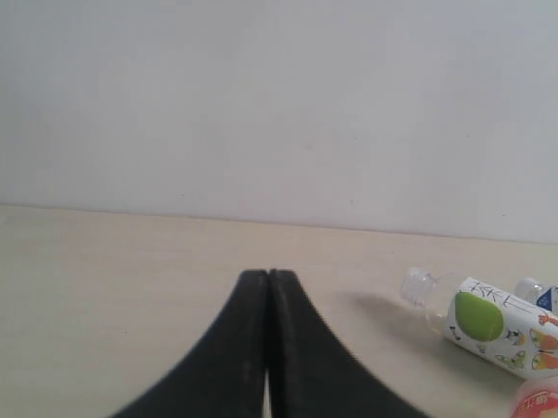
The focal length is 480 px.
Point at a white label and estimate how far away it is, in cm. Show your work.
Location: (511, 332)
Endpoints: (500, 366), (529, 303)
Span in the image = sqrt((529 - 500)^2 + (366 - 303)^2) = 69 px
Physical span: about 6.3 cm
Depth = focal length * physical span / span in the image = 480 * 6.3 / 69 = 43.8 cm
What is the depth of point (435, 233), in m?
0.742
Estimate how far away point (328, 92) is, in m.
0.643
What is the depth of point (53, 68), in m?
0.619
